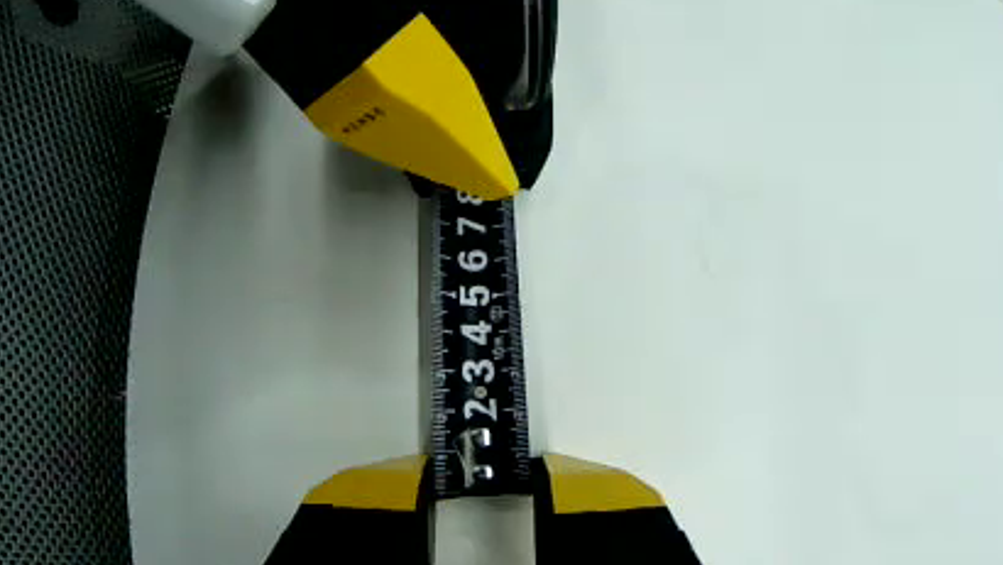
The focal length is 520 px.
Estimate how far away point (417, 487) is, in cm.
8.8
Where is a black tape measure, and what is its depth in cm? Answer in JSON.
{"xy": [480, 443], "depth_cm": 11.5}
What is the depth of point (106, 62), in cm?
17.5
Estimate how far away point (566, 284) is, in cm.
14.5
